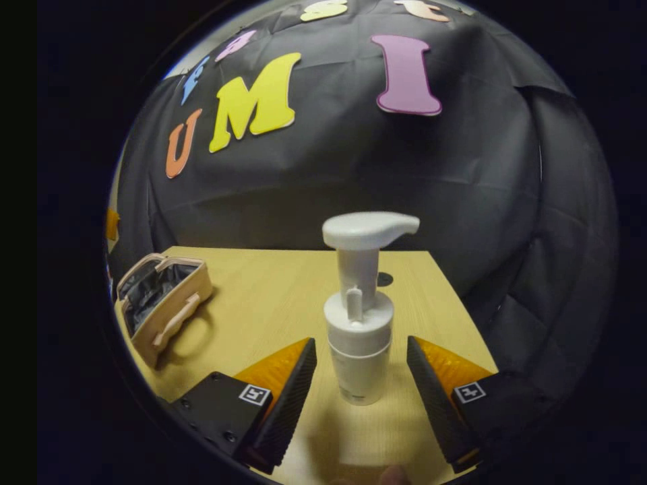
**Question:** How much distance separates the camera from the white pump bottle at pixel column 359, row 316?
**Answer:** 0.122 meters.

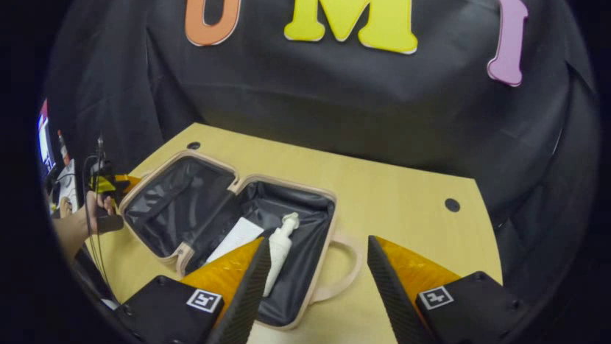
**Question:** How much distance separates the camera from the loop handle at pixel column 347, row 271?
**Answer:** 0.425 meters.

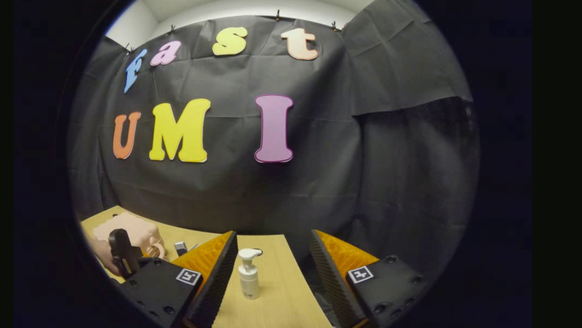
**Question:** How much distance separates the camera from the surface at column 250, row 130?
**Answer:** 0.736 meters.

